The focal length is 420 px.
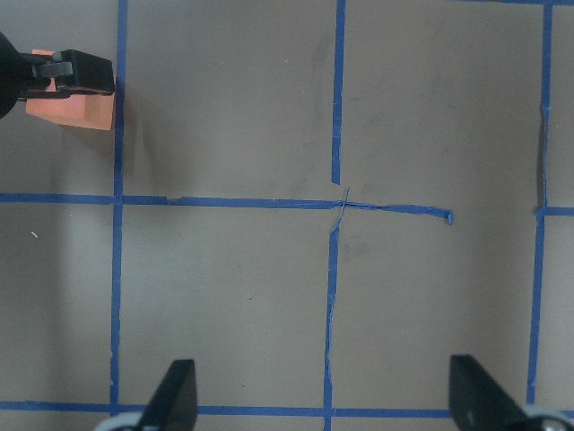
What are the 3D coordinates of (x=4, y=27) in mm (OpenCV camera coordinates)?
(-317, -210, 460)

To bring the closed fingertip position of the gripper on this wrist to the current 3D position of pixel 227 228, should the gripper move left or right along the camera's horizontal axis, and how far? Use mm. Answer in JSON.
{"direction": "left", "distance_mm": 82}

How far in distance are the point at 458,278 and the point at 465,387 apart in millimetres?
377

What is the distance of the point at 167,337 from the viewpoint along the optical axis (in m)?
0.478

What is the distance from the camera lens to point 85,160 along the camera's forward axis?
46.8 cm

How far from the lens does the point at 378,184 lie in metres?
0.474

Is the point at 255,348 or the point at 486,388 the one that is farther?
the point at 255,348

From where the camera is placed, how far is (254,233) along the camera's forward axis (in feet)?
1.556

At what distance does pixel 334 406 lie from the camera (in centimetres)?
48.4

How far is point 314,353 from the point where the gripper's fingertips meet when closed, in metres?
0.337

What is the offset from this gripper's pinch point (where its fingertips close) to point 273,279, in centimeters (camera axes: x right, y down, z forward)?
(-2.9, 1.6, 31.7)

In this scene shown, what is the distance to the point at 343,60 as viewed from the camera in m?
0.468

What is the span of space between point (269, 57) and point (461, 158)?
24.5cm

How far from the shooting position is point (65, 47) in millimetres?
462

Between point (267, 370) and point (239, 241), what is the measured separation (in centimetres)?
15.2

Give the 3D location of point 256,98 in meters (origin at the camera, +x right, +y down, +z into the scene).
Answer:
(-0.036, -0.131, 0.468)

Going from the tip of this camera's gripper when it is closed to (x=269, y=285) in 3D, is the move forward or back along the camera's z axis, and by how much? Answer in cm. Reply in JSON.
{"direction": "forward", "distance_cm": 31.7}

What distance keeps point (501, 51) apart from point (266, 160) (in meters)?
0.293

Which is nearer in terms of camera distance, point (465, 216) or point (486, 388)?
point (486, 388)

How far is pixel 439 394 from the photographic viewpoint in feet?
1.593

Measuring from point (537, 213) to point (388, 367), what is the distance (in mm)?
247

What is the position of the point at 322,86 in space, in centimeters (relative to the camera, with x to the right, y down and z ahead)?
(3.8, -14.5, 46.8)

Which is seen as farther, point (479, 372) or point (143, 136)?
point (143, 136)

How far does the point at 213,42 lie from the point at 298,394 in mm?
411

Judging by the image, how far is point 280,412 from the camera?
0.483 meters
